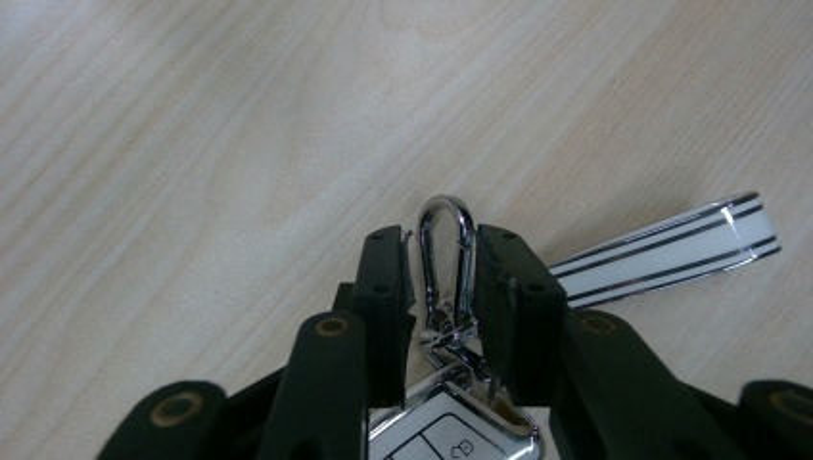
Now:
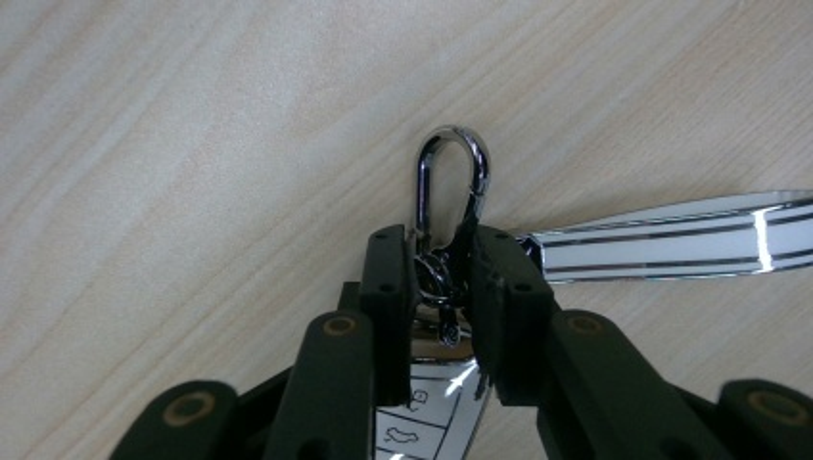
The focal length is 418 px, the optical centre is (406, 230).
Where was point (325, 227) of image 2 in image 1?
[297, 298]
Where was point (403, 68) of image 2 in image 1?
[350, 161]
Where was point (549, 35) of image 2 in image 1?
[464, 121]
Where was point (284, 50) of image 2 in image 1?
[257, 161]
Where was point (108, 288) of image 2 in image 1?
[116, 371]
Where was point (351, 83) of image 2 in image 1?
[310, 178]
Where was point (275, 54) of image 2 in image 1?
[250, 165]
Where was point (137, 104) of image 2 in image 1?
[145, 215]
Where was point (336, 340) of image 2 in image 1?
on the gripper
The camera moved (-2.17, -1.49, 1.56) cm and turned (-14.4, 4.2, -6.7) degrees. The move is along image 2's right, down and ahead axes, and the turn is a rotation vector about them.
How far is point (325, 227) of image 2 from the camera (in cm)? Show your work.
Same point in image 1: (297, 298)
Lens distortion: small
With the camera's turn undone = (297, 298) rotated by (14.4, -4.2, 6.7) degrees = (263, 178)
Disparity in x = 263 − 325 = -62 px
Pixels from centre = 263 − 406 = -143 px
Depth = (focal length × move right − pixels from centre × move ahead) / disparity = (418 × (-2.17) − (-143) × 1.56) / (-62) = (-907.06 − (-223.08)) / (-62) = -683.98 / (-62) = 11.0 cm
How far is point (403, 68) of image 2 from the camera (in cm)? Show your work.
Same point in image 1: (350, 161)
Lens distortion: small
With the camera's turn undone = (350, 161) rotated by (14.4, -4.2, 6.7) degrees = (328, 36)
Disparity in x = 328 − 403 = -75 px
Pixels from centre = 328 − 406 = -78 px
Depth = (focal length × move right − pixels from centre × move ahead) / disparity = (418 × (-2.17) − (-78) × 1.56) / (-75) = (-907.06 − (-121.68)) / (-75) = -785.38 / (-75) = 10.5 cm
